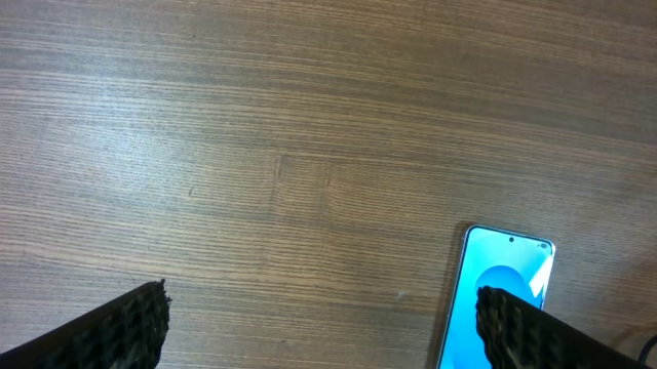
What's the camera's distance to the surface at x=493, y=169 (cm)? Just the number. 25.7
How far off is the surface at x=610, y=232 from the surface at x=401, y=200 (cm)? Just the number. 17.3
In this picture, how far from the camera is the surface at x=552, y=186 (cm)? Just the number. 26.1
